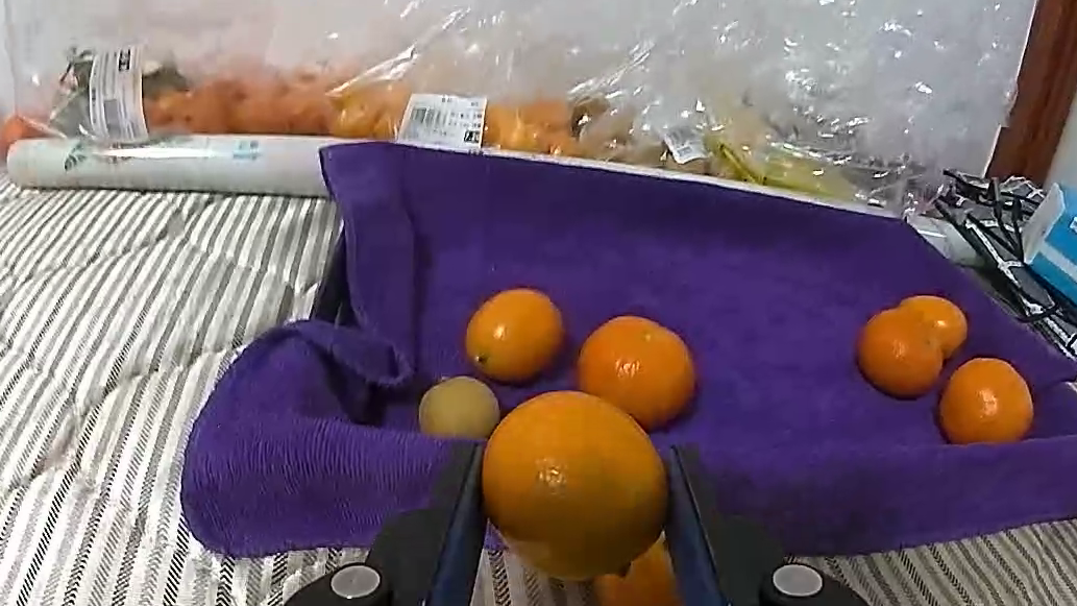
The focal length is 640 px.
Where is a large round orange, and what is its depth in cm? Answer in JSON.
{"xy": [574, 480], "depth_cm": 9.8}
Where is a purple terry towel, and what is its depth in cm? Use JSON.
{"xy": [740, 283], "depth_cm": 32.7}
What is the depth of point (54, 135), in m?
0.27
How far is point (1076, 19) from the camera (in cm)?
50.7
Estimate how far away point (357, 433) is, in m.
0.15
